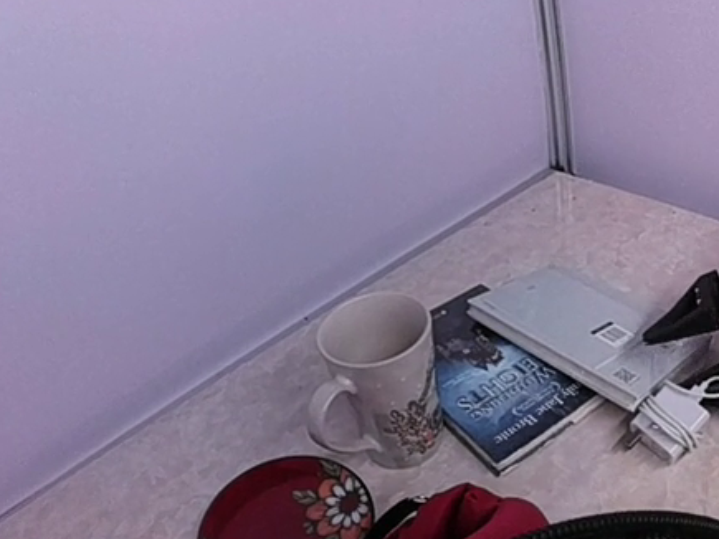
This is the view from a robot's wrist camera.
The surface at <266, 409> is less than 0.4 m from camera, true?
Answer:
no
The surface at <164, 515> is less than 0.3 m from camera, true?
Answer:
no
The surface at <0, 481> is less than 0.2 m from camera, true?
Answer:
no
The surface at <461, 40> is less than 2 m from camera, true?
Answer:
yes
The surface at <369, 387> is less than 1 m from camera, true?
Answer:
yes
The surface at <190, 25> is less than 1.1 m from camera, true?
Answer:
yes
